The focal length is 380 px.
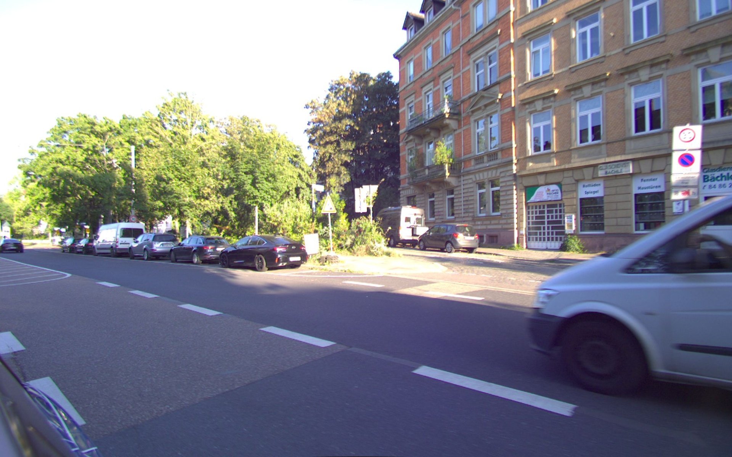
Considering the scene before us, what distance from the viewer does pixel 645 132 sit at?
16187 millimetres

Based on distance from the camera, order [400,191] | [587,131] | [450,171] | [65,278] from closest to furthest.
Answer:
[65,278], [587,131], [450,171], [400,191]

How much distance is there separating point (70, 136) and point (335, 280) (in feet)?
120

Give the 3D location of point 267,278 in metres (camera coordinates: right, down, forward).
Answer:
(-2.73, 1.46, 11.13)

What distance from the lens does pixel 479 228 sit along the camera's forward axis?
2351cm

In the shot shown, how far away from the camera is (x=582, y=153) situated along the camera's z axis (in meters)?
18.2

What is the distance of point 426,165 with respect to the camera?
90.0 ft

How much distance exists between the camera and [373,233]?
2026cm

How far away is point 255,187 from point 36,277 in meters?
9.44

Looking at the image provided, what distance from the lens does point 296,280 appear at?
10575 mm

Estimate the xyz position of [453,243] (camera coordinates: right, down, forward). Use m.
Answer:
(4.96, 0.83, 20.27)

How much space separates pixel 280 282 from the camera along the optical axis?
10.1m

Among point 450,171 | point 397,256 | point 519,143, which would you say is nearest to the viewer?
point 397,256

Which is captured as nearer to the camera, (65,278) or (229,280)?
(229,280)

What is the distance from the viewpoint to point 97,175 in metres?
33.4

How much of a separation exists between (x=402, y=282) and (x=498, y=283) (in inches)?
99.2

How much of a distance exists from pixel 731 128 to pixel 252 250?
18.5m

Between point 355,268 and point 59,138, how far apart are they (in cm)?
3879

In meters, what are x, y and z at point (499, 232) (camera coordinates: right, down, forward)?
(8.03, 0.27, 22.00)

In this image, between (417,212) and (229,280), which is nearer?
(229,280)

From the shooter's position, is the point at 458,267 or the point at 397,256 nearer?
the point at 458,267

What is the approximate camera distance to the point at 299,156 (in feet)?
103

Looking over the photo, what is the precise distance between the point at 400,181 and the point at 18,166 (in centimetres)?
3959
